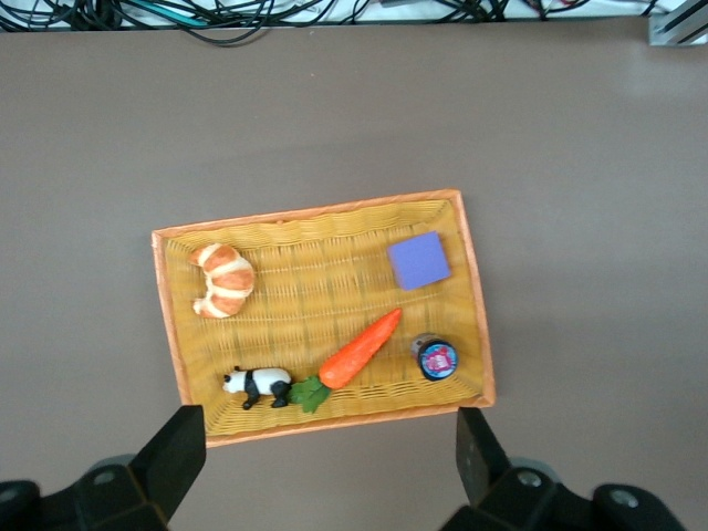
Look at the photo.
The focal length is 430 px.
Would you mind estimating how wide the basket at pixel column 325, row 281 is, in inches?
10.9 inches.
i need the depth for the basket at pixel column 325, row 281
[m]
0.602 meters.
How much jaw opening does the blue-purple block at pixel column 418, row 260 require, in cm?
6.6 centimeters.
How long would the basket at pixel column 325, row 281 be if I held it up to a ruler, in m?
0.402 meters.
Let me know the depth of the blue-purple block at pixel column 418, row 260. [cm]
54.2 centimeters.
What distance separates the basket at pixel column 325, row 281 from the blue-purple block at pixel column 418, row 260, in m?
0.138 meters.
